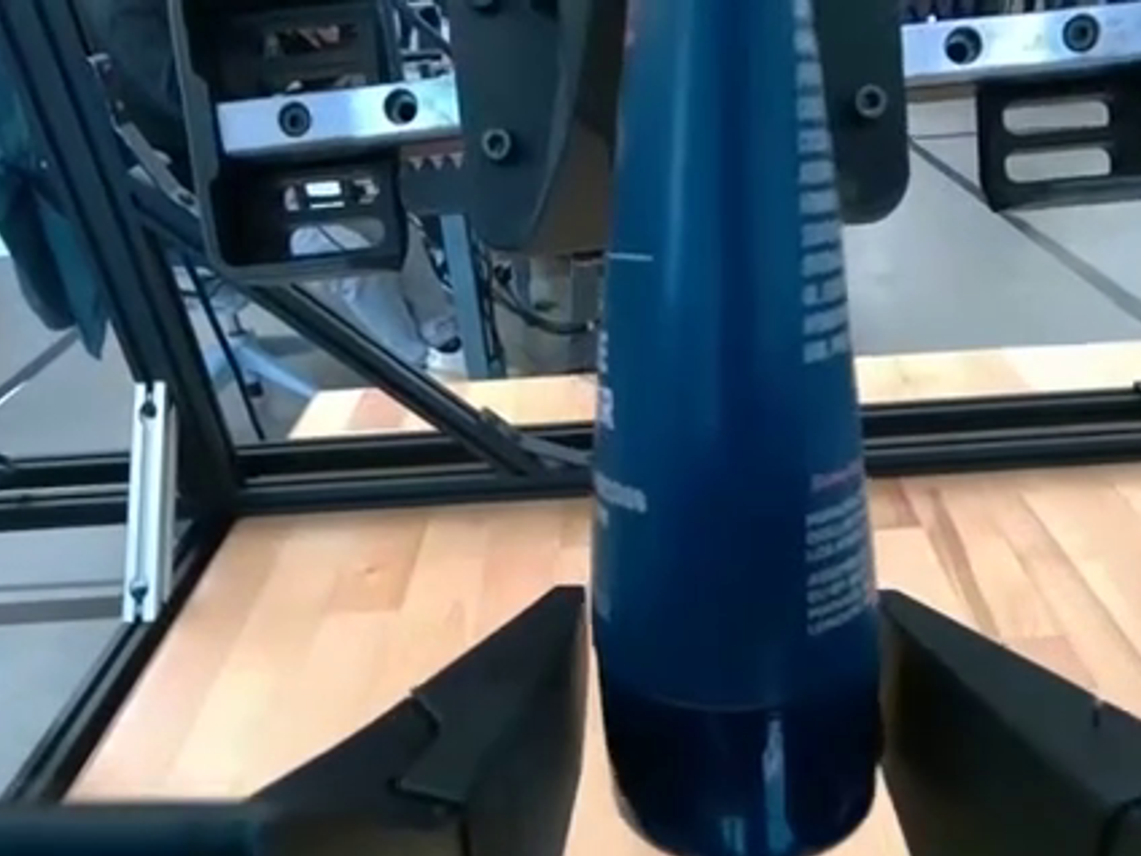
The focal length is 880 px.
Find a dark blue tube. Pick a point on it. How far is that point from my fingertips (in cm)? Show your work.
Where the fingertips would meet: pixel (738, 626), depth ≈ 10.9 cm
Dark blue tube: pixel (730, 569), depth ≈ 7.3 cm
Forward = object depth - fingertip depth = 7.3 - 10.9 = -3.6 cm
Right of the fingertips ≈ -0.4 cm
Down from the fingertips ≈ -1.1 cm
Total distance = √(forward² + right² + down²) = √((-3.6)² + (-0.4)² + (-1.1)²) = 3.8 cm
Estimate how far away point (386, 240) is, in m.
0.17
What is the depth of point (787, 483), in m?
0.07
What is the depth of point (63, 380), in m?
2.75
